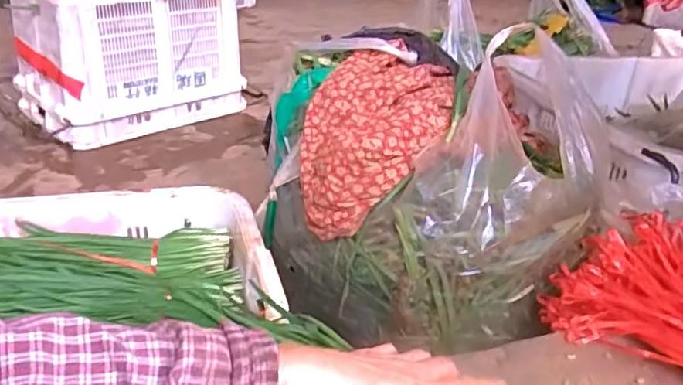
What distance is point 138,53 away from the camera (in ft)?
5.707

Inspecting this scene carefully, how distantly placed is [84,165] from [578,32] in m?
1.362

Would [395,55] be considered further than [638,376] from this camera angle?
Yes

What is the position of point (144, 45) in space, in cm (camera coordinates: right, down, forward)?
(-60.0, -44.8, 173.9)

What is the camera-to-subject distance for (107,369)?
30.6 centimetres

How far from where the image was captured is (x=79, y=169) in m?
1.637

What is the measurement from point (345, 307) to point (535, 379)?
0.267 meters

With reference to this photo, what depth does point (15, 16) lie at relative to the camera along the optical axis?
1728 mm

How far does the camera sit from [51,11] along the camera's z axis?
155.8 centimetres

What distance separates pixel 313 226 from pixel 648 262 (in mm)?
390

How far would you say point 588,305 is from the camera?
1.991ft

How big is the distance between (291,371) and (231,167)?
1450 millimetres

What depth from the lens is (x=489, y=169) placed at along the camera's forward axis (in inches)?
25.34

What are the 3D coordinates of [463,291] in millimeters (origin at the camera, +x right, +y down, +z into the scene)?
(140, 114, 655)

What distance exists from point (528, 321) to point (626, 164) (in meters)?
0.260

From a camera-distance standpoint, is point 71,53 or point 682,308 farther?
point 71,53

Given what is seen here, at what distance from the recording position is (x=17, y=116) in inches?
72.13

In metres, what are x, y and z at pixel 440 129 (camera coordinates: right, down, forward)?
(0.119, -0.076, 0.688)

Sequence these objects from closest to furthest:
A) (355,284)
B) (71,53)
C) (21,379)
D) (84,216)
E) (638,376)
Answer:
(21,379), (638,376), (355,284), (84,216), (71,53)

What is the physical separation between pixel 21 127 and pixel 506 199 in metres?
1.674

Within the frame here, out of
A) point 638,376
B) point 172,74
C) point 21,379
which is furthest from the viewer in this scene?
point 172,74

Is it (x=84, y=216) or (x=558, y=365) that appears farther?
(x=84, y=216)

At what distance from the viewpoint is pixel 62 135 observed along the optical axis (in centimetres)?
166.8
